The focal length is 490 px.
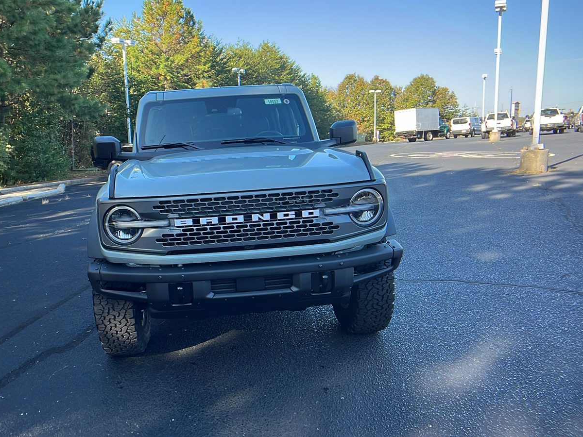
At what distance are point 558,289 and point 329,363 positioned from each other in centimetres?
257

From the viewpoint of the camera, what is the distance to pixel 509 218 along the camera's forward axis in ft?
25.7

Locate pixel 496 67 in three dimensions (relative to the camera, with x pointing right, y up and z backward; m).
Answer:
(13.89, 10.26, -34.40)

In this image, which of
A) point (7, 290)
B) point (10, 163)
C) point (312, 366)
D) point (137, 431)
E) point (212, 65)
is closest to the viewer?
point (137, 431)

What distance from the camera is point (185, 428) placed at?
259 cm

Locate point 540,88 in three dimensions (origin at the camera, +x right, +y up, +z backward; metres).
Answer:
(6.54, 3.45, -13.45)

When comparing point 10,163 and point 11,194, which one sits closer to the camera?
point 11,194

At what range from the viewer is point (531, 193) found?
396 inches

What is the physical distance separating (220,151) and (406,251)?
3189 millimetres

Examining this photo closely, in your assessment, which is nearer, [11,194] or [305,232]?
[305,232]

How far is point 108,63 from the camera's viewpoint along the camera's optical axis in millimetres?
31170

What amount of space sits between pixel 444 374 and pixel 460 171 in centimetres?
1256

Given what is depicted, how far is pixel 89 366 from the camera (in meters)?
3.30

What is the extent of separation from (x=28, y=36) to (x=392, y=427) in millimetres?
17236

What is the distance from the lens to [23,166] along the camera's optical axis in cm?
1851

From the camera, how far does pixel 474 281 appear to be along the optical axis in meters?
4.95

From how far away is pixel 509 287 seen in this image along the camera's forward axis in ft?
15.6

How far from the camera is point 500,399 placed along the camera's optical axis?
284cm

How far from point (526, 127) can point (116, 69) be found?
136 ft

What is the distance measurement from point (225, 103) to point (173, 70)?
4329cm

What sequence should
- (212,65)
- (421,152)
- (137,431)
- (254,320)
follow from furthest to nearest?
(212,65) > (421,152) > (254,320) > (137,431)

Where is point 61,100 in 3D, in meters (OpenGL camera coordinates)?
(-8.71, 4.47, -18.10)

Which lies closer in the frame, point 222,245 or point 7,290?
point 222,245
